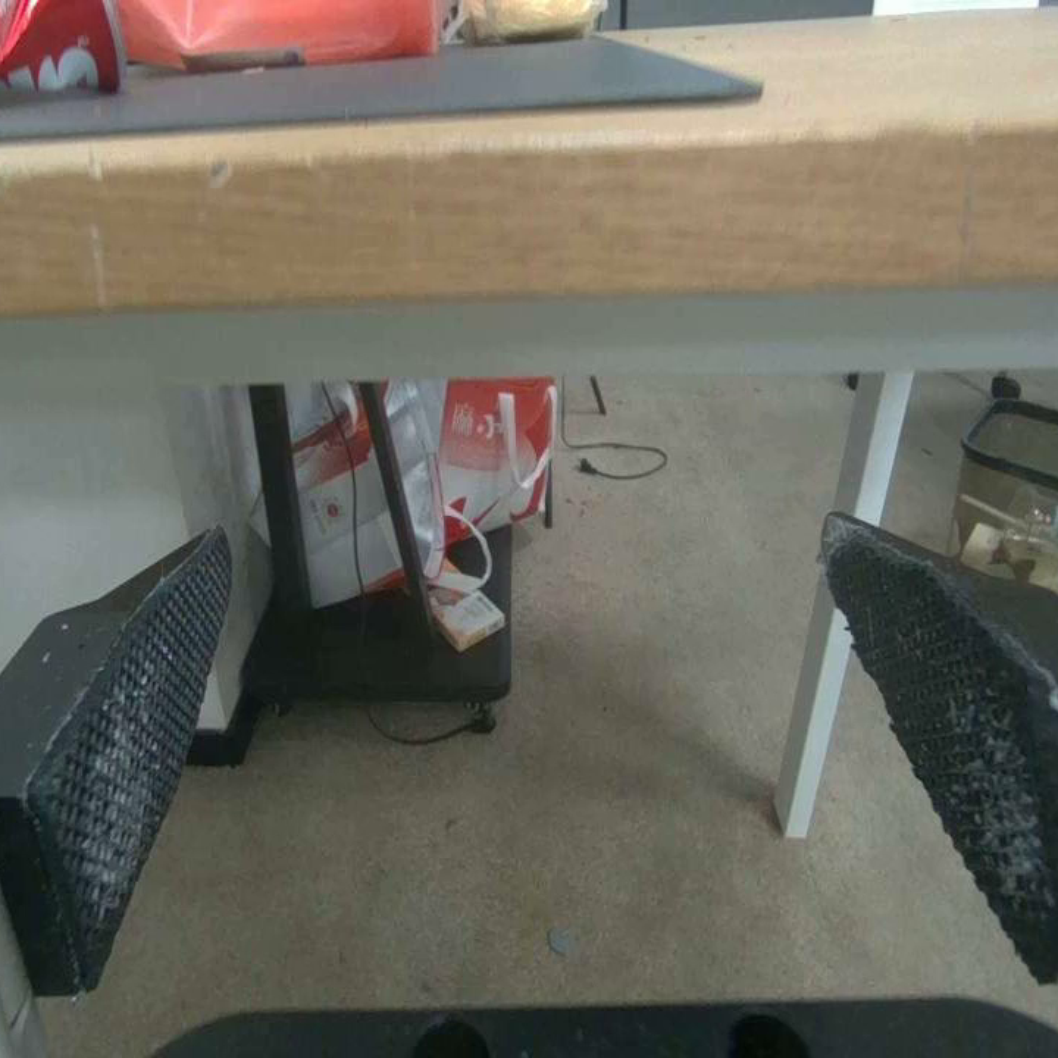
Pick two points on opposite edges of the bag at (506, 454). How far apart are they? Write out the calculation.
Physical span ≈ 20.3 cm
Opposite edges: (440, 454), (551, 454)
Span in the image = 551 - 440 = 111 px
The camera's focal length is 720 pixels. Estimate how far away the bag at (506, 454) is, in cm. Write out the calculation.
Depth = focal length · physical span / span in the image = 720 · 20.3 / 111 = 131.7 cm
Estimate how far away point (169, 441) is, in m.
0.912
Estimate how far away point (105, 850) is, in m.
0.084
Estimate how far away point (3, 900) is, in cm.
7.5
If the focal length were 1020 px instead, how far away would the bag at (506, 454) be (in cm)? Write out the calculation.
Depth = focal length · physical span / span in the image = 1020 · 20.3 / 111 = 186.5 cm
